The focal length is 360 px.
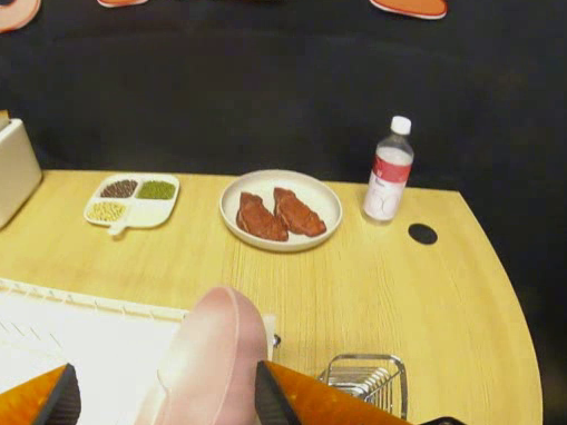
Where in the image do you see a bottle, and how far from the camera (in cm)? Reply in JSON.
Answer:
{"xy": [390, 170], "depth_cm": 52.9}

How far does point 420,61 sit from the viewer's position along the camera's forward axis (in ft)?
1.938

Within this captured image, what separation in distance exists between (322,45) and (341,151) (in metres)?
0.239

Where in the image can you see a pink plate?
(201, 396)

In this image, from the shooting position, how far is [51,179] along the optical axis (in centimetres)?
63.1

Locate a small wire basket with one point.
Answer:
[368, 379]

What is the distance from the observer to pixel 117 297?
1.341 ft

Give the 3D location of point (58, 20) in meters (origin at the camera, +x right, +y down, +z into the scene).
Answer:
(-0.408, -0.459, 0.532)

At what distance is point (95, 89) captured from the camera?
63.8 centimetres

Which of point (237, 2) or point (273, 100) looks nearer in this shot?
point (237, 2)

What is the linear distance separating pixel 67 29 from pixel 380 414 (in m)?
0.800

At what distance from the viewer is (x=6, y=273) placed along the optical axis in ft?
1.331

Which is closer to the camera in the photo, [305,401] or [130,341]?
[305,401]

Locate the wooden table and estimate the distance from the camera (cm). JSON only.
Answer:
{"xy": [421, 307], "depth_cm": 44.5}

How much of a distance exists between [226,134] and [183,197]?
186 mm

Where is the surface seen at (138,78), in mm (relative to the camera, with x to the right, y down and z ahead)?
(-264, -307, 628)

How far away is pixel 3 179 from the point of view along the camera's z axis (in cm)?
47.4

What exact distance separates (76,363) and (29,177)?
1.464 ft

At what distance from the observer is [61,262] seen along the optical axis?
44.8cm

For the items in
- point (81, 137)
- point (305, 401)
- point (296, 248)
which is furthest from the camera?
point (81, 137)

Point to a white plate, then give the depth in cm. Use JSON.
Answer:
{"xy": [281, 210], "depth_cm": 57.6}

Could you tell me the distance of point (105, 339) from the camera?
0.345 metres
